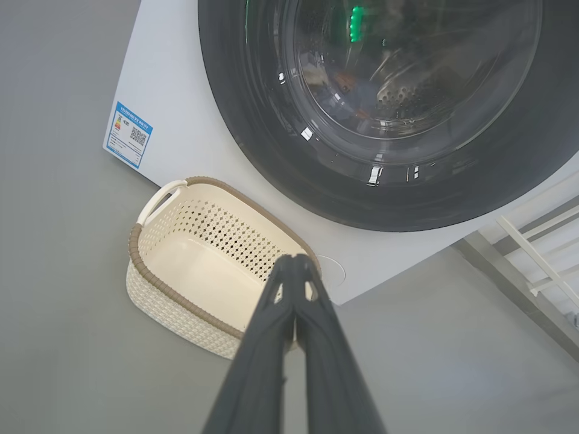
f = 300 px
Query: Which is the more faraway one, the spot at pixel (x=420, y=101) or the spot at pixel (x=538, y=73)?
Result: Farther: the spot at pixel (x=420, y=101)
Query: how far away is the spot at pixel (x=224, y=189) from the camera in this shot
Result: 511 mm or so.
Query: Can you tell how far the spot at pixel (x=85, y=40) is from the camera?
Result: Somewhere near 656 mm.
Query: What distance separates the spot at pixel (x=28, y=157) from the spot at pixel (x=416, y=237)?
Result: Straight line: 653 mm.
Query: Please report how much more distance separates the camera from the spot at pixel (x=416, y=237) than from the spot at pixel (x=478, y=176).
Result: It's 129 mm farther away.
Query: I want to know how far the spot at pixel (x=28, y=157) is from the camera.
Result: 479 mm or so.
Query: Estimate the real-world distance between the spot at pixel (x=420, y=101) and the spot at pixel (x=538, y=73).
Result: 133 mm or so.
